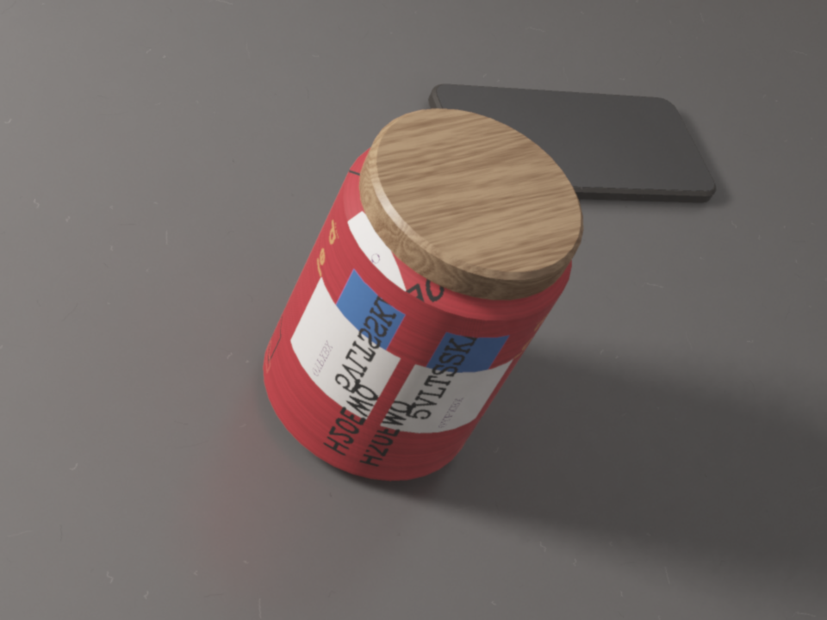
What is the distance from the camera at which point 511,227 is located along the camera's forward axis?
58.7 centimetres

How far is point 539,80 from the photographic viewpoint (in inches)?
34.04

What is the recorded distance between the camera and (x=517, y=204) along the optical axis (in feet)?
1.955

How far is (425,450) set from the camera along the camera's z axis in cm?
64.2

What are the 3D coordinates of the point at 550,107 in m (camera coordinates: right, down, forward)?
(0.069, -0.102, 0.840)

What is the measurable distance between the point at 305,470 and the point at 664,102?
335mm

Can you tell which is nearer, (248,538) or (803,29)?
(248,538)

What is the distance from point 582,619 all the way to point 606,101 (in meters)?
0.312

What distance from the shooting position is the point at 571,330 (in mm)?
753

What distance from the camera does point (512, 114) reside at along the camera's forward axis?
2.705 ft

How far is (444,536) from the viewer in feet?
2.142

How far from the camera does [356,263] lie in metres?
0.587

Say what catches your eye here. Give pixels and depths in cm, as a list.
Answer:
- phone (598, 139): 83.6 cm

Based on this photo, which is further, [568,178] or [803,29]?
[803,29]

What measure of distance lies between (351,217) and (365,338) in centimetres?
4.5

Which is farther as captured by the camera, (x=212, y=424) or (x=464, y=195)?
(x=212, y=424)

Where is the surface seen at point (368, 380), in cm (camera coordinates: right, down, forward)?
(-1.7, 2.6, 61.1)
